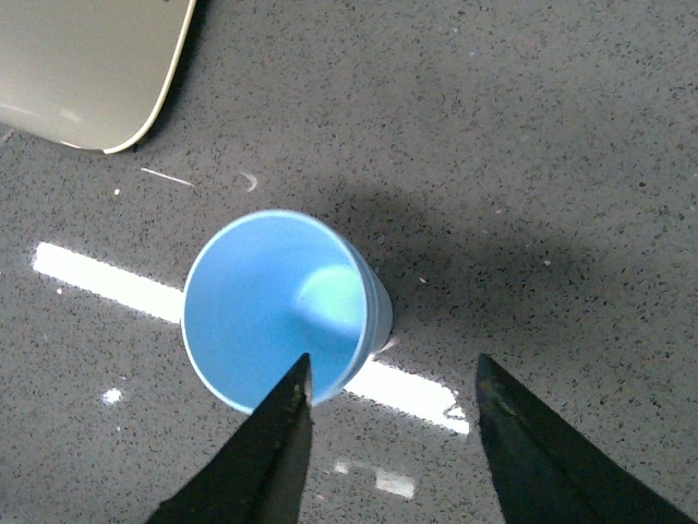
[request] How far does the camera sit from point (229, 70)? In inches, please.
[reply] Roughly 11.6 in
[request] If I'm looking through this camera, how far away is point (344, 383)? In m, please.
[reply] Roughly 0.168 m
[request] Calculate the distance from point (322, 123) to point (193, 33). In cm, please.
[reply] Roughly 12.4 cm
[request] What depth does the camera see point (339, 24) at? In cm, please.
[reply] Roughly 27.5 cm
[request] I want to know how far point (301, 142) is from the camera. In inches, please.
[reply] Roughly 10.9 in
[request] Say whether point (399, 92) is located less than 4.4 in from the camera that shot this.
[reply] No
